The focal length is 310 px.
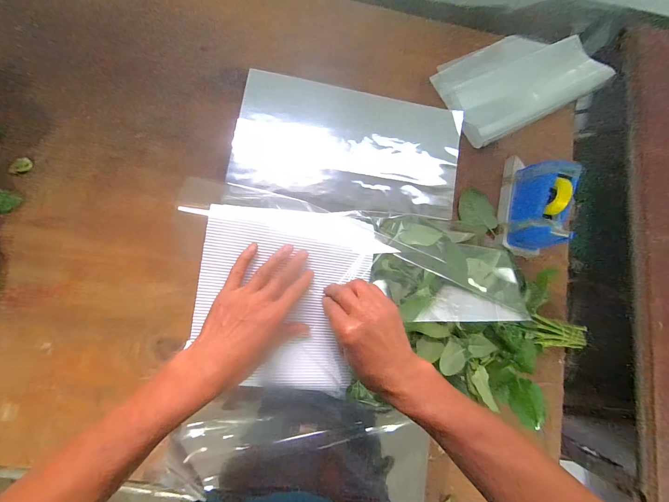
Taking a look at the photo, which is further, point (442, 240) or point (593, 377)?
point (593, 377)

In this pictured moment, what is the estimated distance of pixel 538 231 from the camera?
19.43 inches

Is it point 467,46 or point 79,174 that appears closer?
point 79,174

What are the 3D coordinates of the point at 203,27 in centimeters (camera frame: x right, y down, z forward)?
(-24.4, -41.7, 57.8)

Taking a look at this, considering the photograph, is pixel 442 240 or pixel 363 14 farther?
pixel 363 14

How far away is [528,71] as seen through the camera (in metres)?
0.578

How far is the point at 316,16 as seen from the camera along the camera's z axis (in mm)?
581

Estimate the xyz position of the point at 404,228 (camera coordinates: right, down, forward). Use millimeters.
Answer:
(101, -32, 445)

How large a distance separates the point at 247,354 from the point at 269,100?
46.5 centimetres

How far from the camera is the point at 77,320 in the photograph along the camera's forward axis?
0.505 metres

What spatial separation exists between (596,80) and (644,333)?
0.472 m

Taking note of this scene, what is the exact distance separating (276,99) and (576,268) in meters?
1.005

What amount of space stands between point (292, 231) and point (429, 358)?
249 mm

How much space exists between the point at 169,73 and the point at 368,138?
388 millimetres

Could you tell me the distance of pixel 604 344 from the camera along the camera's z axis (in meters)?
0.872

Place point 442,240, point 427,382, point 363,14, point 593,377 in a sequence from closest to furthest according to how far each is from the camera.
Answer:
1. point 427,382
2. point 442,240
3. point 363,14
4. point 593,377

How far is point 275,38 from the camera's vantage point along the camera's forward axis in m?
0.590

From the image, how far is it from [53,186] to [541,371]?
0.904m

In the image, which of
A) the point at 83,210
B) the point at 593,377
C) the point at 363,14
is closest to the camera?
the point at 83,210

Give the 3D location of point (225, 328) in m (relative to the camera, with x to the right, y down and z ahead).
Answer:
(-0.108, 0.077, 0.308)

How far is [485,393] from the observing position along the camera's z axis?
0.447m

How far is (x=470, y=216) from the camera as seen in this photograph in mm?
564

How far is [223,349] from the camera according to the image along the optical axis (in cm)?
29.8
